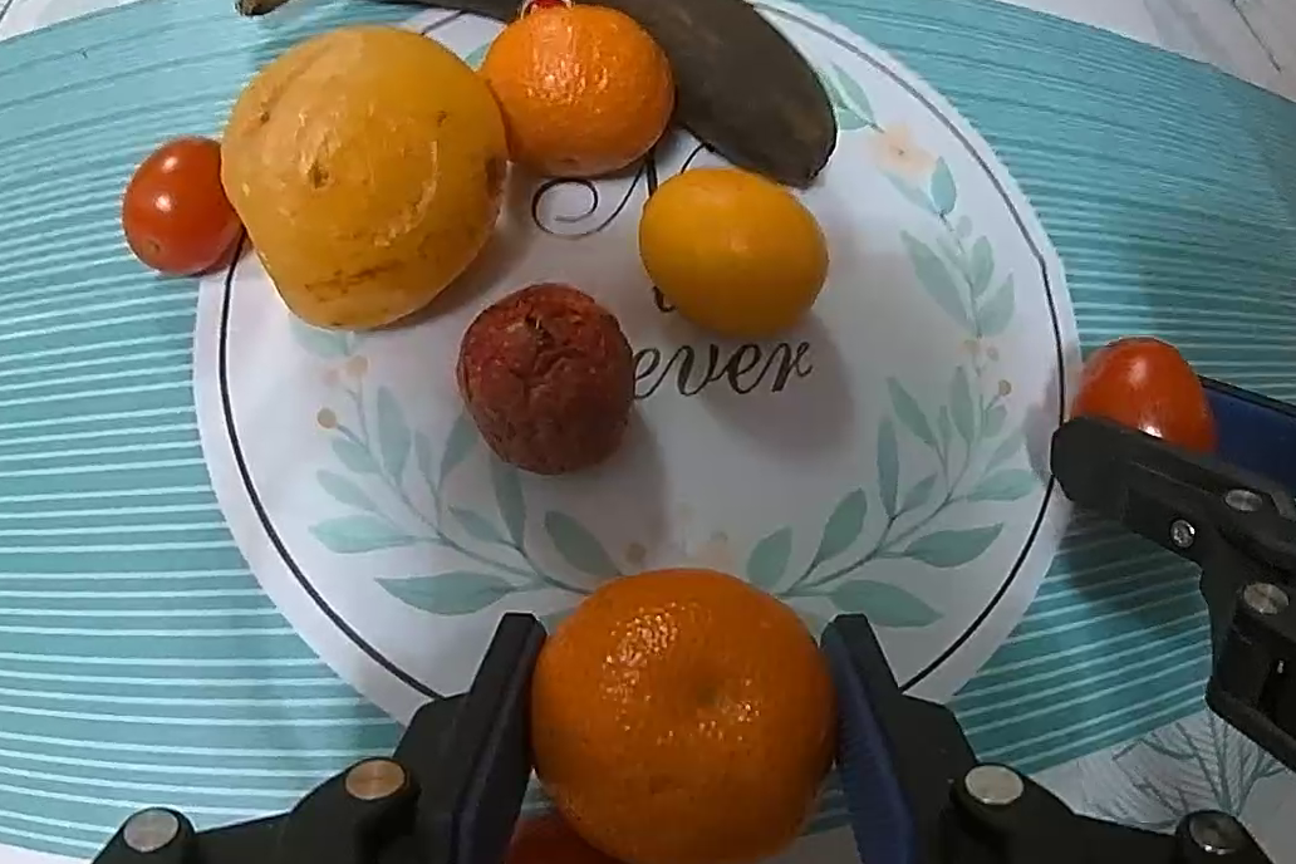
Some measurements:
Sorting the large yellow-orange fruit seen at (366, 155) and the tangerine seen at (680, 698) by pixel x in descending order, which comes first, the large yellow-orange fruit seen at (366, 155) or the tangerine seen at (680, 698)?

the tangerine

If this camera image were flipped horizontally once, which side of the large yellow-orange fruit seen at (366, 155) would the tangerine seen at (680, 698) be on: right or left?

left

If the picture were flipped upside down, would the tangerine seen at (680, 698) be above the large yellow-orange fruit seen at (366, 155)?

yes

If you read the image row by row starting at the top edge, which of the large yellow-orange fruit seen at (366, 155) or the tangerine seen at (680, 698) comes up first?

the large yellow-orange fruit

